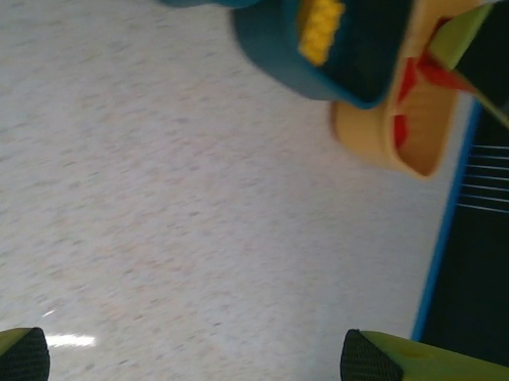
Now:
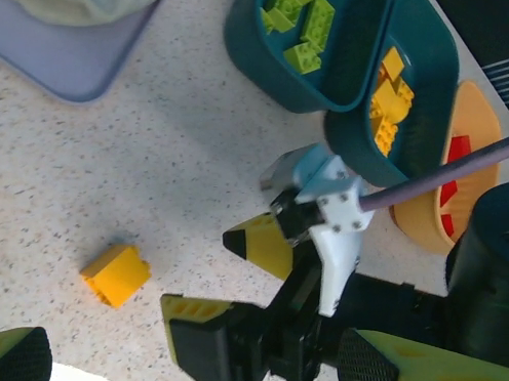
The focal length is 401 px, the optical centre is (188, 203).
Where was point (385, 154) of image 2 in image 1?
[324, 50]
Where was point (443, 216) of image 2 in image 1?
[396, 118]
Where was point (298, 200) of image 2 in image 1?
out of view
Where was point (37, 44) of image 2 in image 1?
out of view
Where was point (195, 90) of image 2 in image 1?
out of view
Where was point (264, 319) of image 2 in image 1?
moved
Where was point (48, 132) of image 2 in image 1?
out of view
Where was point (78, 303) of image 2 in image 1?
out of view
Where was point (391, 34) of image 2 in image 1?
out of view
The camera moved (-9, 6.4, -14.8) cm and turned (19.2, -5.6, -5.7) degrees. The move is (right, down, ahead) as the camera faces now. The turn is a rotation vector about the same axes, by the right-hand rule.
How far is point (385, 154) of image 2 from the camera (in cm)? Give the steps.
Match in image 1: (324, 50)
Lens distortion: small
With the camera's turn undone = (324, 50) rotated by (-19.2, 5.6, 5.7) degrees = (367, 204)
Shift in y = 204 - 154 = 50 px
Pixels from centre = 204 - 203 = 1 px
Depth = (focal length * move down - pixels from centre * move ahead) / shift = (401 * 6.4 - 1 * (-14.8)) / 50 = (2566.4 - (-14.8)) / 50 = 2581.2 / 50 = 51.6 cm
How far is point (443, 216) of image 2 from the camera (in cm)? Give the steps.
Match in image 1: (396, 118)
Lens distortion: small
With the camera's turn undone = (396, 118) rotated by (-19.2, 5.6, 5.7) degrees = (448, 277)
Shift in y = 277 - 216 = 61 px
Pixels from centre = 277 - 203 = 74 px
Depth = (focal length * move down - pixels from centre * move ahead) / shift = (401 * 6.4 - 74 * (-14.8)) / 61 = (2566.4 - (-1095.2)) / 61 = 3661.6 / 61 = 60.0 cm
